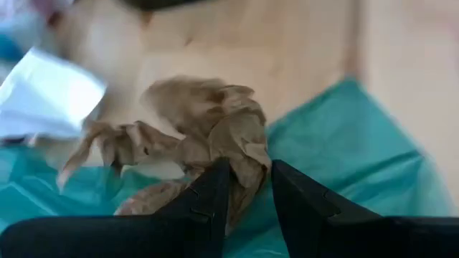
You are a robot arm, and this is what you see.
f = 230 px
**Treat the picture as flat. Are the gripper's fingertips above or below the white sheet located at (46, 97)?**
Below

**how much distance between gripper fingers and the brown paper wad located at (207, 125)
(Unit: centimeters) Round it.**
3 centimeters

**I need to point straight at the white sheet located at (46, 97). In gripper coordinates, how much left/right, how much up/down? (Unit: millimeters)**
Left 117 millimeters and up 28 millimeters

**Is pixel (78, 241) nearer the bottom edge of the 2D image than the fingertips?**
Yes

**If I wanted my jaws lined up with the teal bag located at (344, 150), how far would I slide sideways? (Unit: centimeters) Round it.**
Right 5 centimeters

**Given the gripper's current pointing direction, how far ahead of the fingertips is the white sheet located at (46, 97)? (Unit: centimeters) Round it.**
4 centimeters

